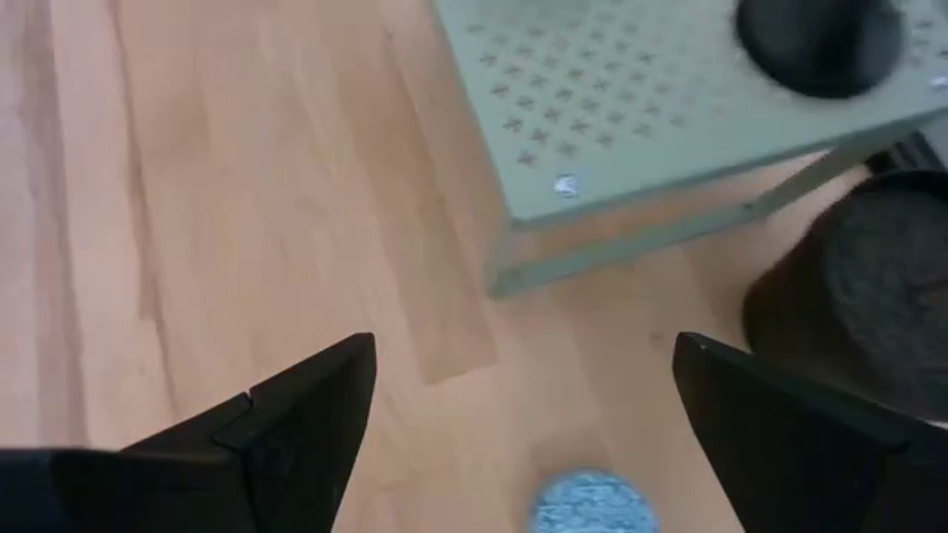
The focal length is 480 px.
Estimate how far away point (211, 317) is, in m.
0.290
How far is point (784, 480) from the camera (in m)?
0.073
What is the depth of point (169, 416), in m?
0.271
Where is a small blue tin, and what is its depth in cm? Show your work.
Position in the image: (593, 504)
Endpoints: (532, 501), (646, 501)
Apparent size = 646 - 532 = 114 px
Real size ~ 5.7 cm
Depth = focal length * real size / apparent size = 480 * 5.7 / 114 = 24.0 cm
